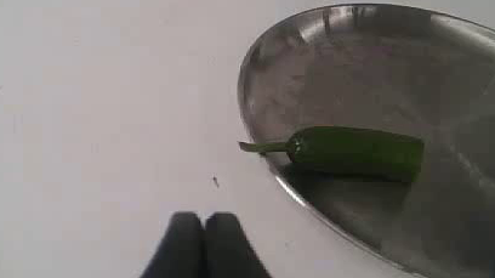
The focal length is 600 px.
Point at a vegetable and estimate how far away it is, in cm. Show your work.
Pixel: (354, 151)
Edge pixels: (275, 142), (422, 162)
Apparent size = √((422 − 275)² + (162 − 142)²) = 148 px
True size ≈ 8.2 cm
Distance = focal length × true size / apparent size = 600 × 8.2 / 148 = 33.2 cm
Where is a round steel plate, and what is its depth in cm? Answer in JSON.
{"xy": [489, 101], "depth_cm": 40.8}
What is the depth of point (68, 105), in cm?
35.3
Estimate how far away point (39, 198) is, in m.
0.29
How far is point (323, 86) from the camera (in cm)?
39.9
